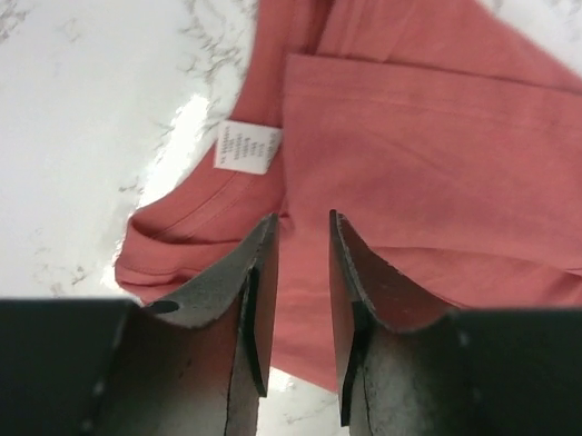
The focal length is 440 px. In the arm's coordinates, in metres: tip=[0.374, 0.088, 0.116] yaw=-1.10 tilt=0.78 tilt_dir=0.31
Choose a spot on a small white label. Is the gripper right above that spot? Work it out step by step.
Small white label: pixel (247, 147)
Where the gripper would land: (276, 185)
Gap right in the image ≈ -0.015 m
Gap up in the image ≈ 0.021 m
Image right, in the arm's axes = (cos(yaw), sin(yaw)) = (cos(-1.10), sin(-1.10)) = (0.454, -0.891)
Image up, in the arm's axes = (-sin(yaw), cos(yaw)) = (0.891, 0.454)
Move = gap right × image right + gap up × image up = -0.015 × (0.454, -0.891) + 0.021 × (0.891, 0.454) = (0.012, 0.023) m
Goal = tip + move = (0.374, 0.088) + (0.012, 0.023) = (0.386, 0.111) m
Length of the move = √(0.012² + 0.023²) = 0.026 m
Lined up (within 0.02 m)? 0.026 ≥ 0.02, so no
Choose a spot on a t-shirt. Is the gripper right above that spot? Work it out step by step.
T-shirt: pixel (486, 171)
Where the gripper would land: (276, 185)
Gap right in the image ≈ 0.123 m
Gap up in the image ≈ 0.006 m
Image right, in the arm's axes = (cos(yaw), sin(yaw)) = (cos(-1.10), sin(-1.10)) = (0.454, -0.891)
Image up, in the arm's axes = (-sin(yaw), cos(yaw)) = (0.891, 0.454)
Move = gap right × image right + gap up × image up = 0.123 × (0.454, -0.891) + 0.006 × (0.891, 0.454) = (0.061, -0.107) m
Goal = tip + move = (0.374, 0.088) + (0.061, -0.107) = (0.435, -0.019) m
Length of the move = √(0.061² + (-0.107)²) = 0.123 m
Lined up (within 0.02 m)? 0.123 ≥ 0.02, so no
